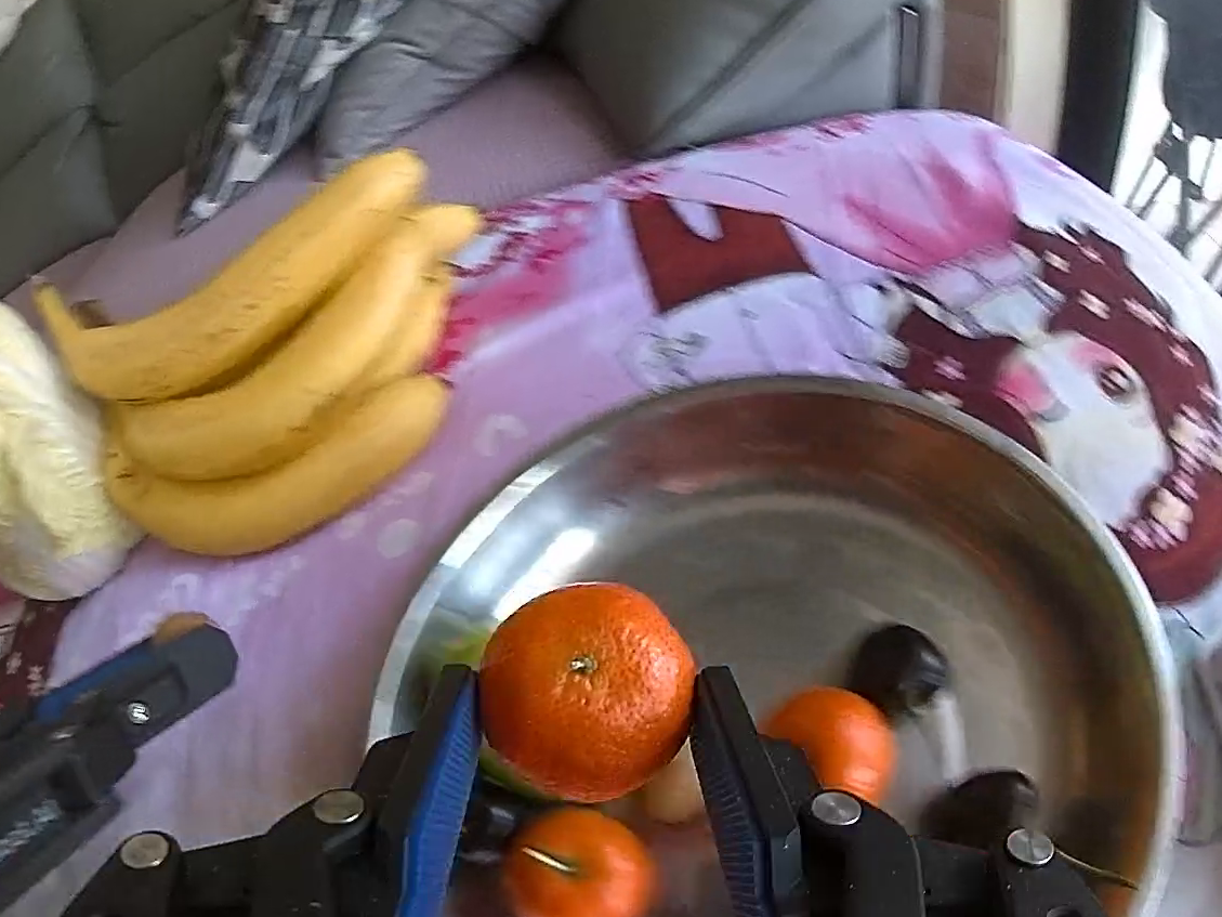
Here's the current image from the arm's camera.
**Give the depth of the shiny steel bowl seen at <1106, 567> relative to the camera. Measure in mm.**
The depth is 147 millimetres.

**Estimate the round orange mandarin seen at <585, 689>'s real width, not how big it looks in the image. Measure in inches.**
Around 1.5 inches, I'd say.

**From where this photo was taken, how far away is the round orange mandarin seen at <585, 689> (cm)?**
10.7 centimetres from the camera.

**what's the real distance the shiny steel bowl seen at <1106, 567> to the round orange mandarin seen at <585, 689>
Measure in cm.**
Straight line: 15.7 centimetres.

